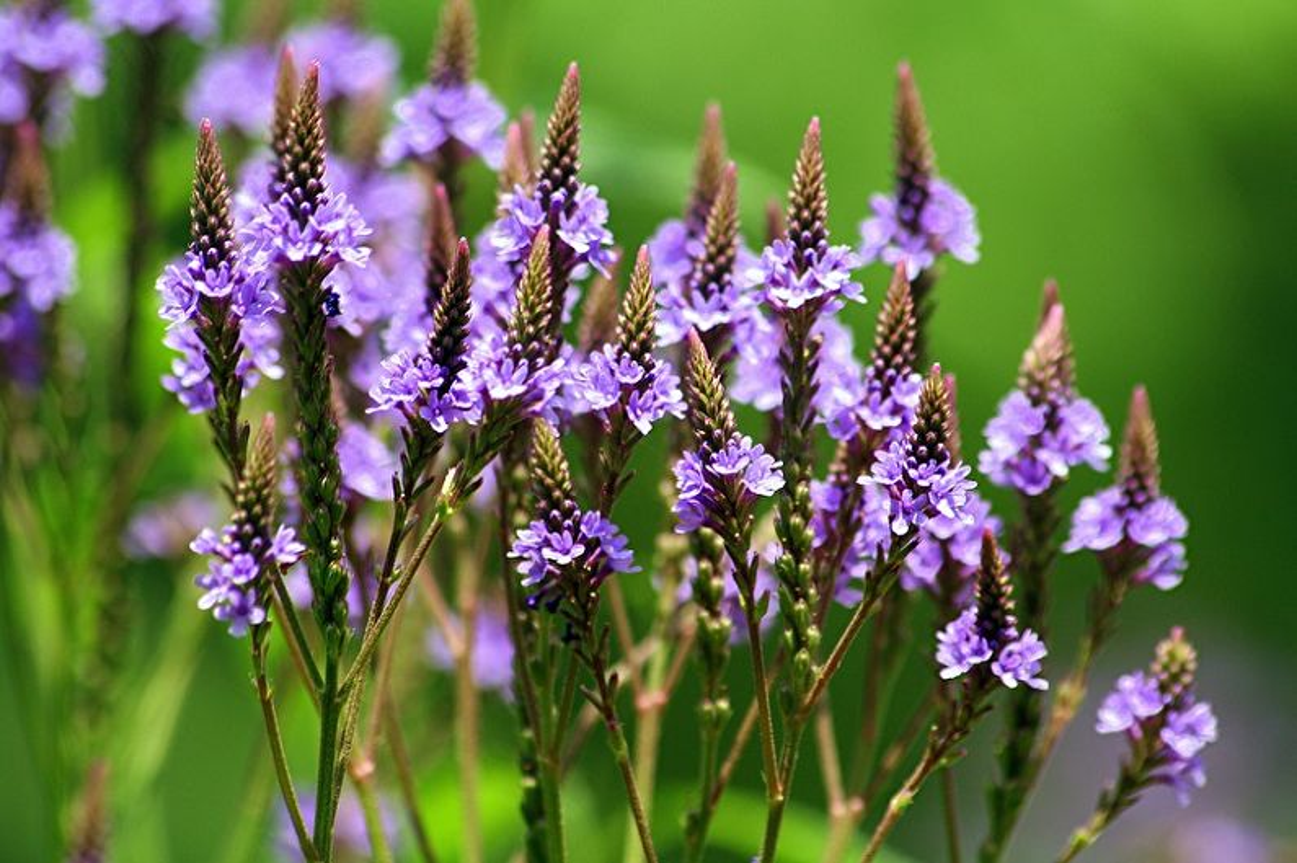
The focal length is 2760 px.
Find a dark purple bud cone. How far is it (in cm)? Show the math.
Position in the image: (808, 198)
Opposite edges: (806, 266), (811, 118)
Size in pixels = √((811 - 806)² + (266 - 118)²) = 148 px
Real size ≈ 3.0 cm
Depth = focal length × real size / size in pixels = 2760 × 3.0 / 148 = 55.9 cm
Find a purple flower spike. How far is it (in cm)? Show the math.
Position in the image: (1044, 416)
Opposite edges: (1033, 496), (1056, 289)
Size in pixels = √((1056 - 1033)² + (496 - 289)²) = 208 px
Real size ≈ 4.6 cm
Depth = focal length × real size / size in pixels = 2760 × 4.6 / 208 = 61.0 cm
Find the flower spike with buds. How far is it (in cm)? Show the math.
Position in the image: (557, 204)
Opposite edges: (550, 325), (573, 64)
Size in pixels = √((573 - 550)² + (325 - 64)²) = 262 px
Real size ≈ 5.5 cm
Depth = focal length × real size / size in pixels = 2760 × 5.5 / 262 = 57.9 cm
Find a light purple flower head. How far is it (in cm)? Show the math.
Position in the image: (1134, 513)
Opposite edges: (1136, 390), (1137, 583)
Size in pixels = √((1137 - 1136)² + (583 - 390)²) = 193 px
Real size ≈ 4.3 cm
Depth = focal length × real size / size in pixels = 2760 × 4.3 / 193 = 61.5 cm
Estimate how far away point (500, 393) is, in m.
0.545
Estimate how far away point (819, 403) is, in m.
0.591
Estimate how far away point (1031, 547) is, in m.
0.612
